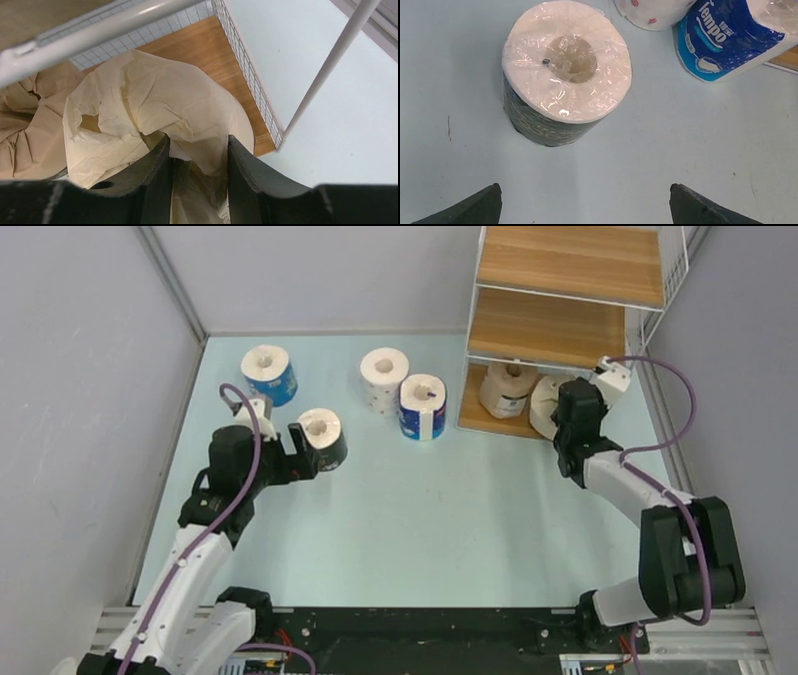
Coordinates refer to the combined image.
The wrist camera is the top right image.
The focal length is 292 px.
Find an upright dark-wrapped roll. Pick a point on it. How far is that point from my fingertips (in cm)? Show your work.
Where the fingertips would meet: at (584, 189), depth ≈ 14.9 cm
Upright dark-wrapped roll: at (567, 71), depth ≈ 21.7 cm
Ahead = object depth - fingertip depth = 21.7 - 14.9 = 6.8 cm
Right of the fingertips ≈ -1.4 cm
Down from the fingertips ≈ -8.0 cm
Total distance = sqrt(ahead^2 + right^2 + down^2) = sqrt(6.8^2 + (-1.4)^2 + (-8.0)^2) = 10.6 cm
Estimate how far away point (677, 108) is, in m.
0.36
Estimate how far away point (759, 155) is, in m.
0.38
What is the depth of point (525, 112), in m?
0.23
